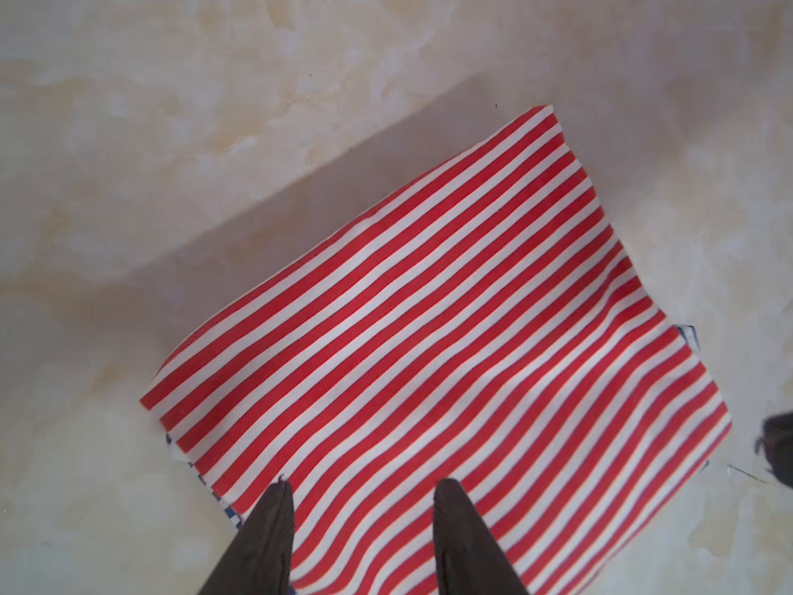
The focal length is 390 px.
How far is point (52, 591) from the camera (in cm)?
16.9
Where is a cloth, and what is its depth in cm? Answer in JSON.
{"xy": [464, 344], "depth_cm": 18.5}
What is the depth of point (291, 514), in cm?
9.3
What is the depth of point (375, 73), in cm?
22.2
